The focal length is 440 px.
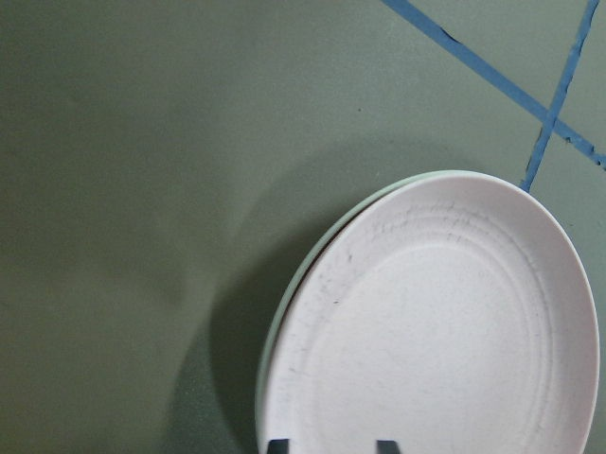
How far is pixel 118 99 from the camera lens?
19.8 centimetres

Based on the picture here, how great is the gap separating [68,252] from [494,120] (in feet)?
0.827

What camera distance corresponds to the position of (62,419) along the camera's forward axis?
196mm

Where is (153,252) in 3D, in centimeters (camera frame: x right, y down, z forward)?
(-7.0, 1.1, 20.6)

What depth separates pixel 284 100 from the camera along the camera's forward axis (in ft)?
0.742

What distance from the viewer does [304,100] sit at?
9.05 inches

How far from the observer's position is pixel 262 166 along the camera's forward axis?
0.734 feet

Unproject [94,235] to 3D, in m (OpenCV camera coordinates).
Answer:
(-0.093, 0.002, 0.197)

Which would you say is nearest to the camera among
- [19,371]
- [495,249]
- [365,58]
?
[19,371]

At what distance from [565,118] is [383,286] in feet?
0.604

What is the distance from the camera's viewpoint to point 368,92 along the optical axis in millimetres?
244

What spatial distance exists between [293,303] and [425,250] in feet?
0.280

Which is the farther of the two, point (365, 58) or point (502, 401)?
point (502, 401)

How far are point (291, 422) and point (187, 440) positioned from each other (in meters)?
0.051

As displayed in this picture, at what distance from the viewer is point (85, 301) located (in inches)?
7.75

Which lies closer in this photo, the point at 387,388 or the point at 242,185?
the point at 242,185

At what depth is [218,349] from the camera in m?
0.220

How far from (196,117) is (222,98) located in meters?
0.016

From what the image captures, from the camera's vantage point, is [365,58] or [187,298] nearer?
[187,298]

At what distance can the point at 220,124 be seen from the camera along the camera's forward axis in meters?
0.215

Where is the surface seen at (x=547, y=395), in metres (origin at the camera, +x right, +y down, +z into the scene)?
(0.160, 0.109, 0.288)

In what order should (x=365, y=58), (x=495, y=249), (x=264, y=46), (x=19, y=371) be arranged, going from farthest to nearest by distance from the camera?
(x=495, y=249), (x=365, y=58), (x=264, y=46), (x=19, y=371)
